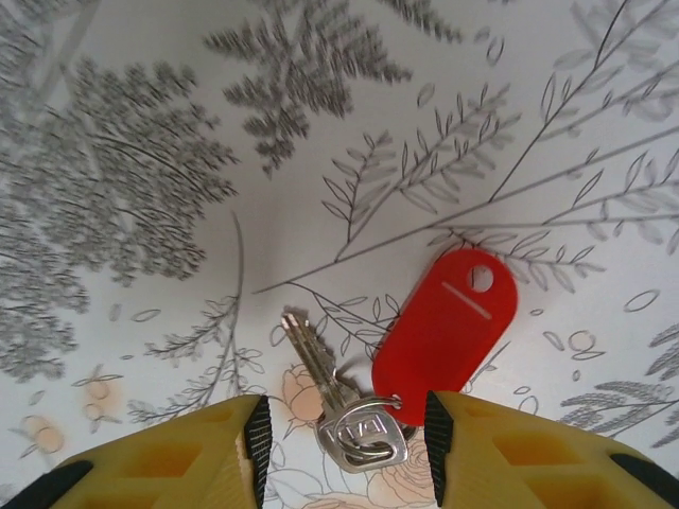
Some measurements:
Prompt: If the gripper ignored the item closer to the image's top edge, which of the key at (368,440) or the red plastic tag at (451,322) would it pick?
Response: the key

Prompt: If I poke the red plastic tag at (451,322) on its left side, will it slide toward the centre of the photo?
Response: no

